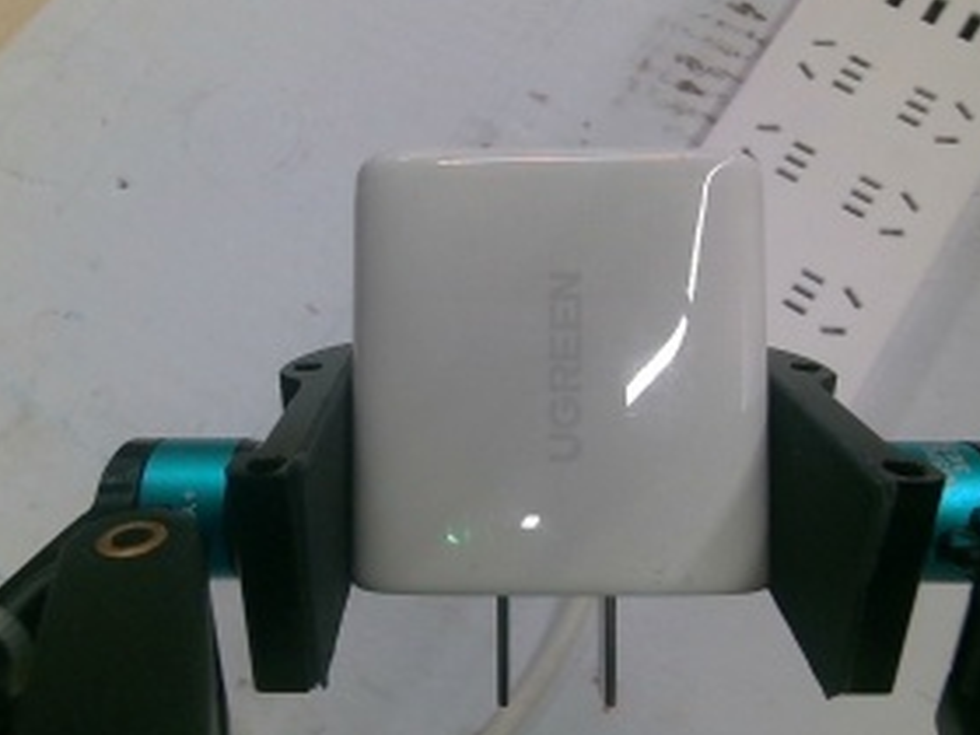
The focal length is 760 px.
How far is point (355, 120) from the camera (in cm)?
31.1
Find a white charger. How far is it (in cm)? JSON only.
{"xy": [565, 351], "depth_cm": 9.4}
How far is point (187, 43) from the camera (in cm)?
32.8
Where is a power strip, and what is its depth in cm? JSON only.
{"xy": [873, 106], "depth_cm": 26.6}
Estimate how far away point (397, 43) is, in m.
0.320
